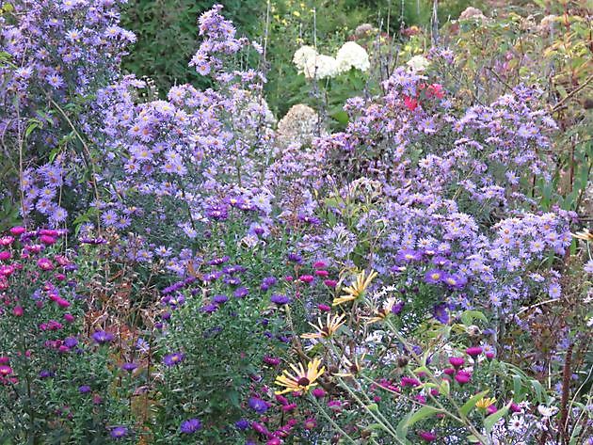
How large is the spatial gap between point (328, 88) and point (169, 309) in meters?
5.30

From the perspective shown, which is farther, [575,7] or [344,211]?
[575,7]

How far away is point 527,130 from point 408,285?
3.98 feet

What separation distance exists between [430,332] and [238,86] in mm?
2105

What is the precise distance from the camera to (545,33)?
6230 mm

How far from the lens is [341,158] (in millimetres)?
4129

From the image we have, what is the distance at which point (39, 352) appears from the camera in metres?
2.37

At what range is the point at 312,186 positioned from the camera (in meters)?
4.12

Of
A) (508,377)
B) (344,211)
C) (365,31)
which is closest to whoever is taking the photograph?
(508,377)

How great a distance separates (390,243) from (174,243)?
2.70 ft

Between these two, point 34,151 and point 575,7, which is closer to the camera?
point 34,151

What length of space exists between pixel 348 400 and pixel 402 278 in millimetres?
551

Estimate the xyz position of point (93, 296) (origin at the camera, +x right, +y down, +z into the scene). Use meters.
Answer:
(-0.60, 0.22, 2.81)

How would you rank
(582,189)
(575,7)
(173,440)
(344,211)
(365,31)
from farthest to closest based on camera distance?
1. (365,31)
2. (575,7)
3. (582,189)
4. (344,211)
5. (173,440)

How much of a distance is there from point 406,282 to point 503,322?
0.63 meters

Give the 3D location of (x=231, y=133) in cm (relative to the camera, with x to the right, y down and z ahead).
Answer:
(-28, -38, 409)

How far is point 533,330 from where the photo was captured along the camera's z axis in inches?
133

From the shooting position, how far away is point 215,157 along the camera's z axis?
3832mm

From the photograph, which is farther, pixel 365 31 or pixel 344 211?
pixel 365 31

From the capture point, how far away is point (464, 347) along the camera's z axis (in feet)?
9.68

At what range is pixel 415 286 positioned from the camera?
296 cm

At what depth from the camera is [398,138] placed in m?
4.16

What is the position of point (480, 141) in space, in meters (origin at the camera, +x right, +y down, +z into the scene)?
(0.77, -0.34, 4.02)
